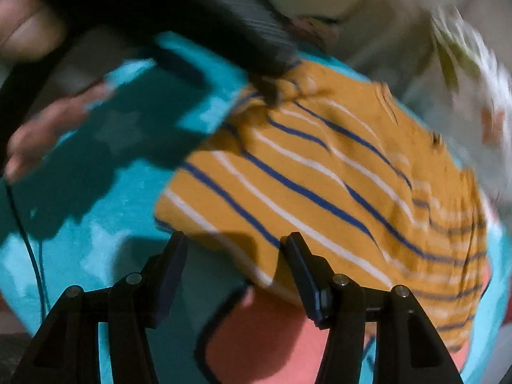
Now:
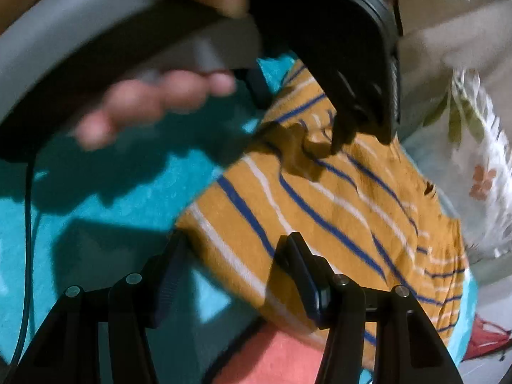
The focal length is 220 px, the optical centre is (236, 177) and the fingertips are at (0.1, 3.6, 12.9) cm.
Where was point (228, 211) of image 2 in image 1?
[202, 192]
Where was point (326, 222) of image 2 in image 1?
[297, 185]
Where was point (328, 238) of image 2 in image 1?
[302, 201]
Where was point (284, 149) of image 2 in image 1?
[240, 126]
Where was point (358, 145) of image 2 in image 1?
[331, 106]
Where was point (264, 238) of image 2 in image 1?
[233, 202]
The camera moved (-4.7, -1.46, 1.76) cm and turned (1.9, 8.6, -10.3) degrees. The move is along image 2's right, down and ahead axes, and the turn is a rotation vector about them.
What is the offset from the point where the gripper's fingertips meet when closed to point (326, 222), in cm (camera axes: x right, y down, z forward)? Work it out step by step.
Same point in image 1: (297, 185)
Lens distortion: too large to triangulate
Estimated depth: about 14.7 cm
Right of the camera: about 6.5 cm
Down from the camera: about 3.2 cm
Offset = (right, down, depth) - fingertips = (6.5, 3.2, 14.7) - (0.1, 3.6, 12.9) = (6.4, -0.4, 1.8) cm
Between the fingers? no
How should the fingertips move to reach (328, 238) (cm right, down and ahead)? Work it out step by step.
Same point in image 1: (302, 201)
Lens distortion: too large to triangulate
Estimated depth: about 14.1 cm
Right of the camera: about 6.4 cm
Down from the camera: about 4.3 cm
Offset = (right, down, depth) - fingertips = (6.4, 4.3, 14.1) - (0.1, 3.6, 12.9) = (6.3, 0.7, 1.2) cm
Between the fingers? no
